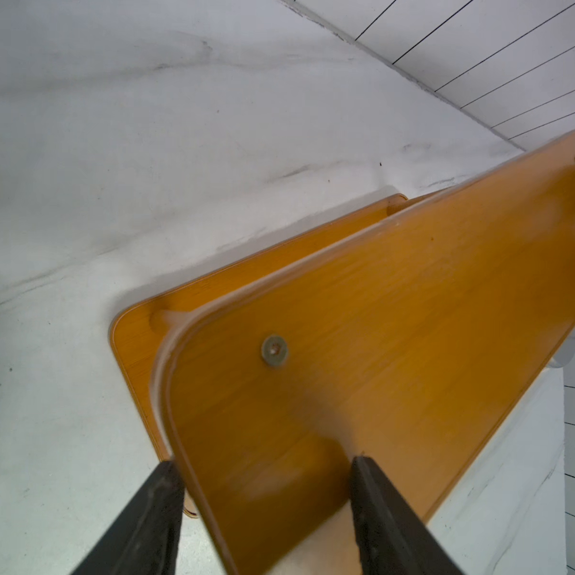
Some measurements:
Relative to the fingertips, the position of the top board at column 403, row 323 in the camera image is higher.
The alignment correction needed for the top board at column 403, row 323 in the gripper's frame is 1.9 inches right and 1.2 inches up.
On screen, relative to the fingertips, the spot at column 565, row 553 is lower.
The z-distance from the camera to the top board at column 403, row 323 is 4.2 inches.
